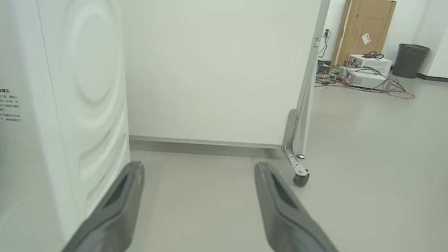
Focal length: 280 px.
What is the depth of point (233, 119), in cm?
107.6
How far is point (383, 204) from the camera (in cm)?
94.7
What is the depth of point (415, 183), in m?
1.070
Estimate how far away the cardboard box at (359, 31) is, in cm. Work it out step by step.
Actual span ≈ 46.6 cm
Endpoints: (340, 26), (385, 38)
Span in pixels = √((385 - 340)² + (38 - 26)²) = 47 px
Distance = focal length × actual span / span in pixels = 280 × 46.6 / 47 = 277.6 cm
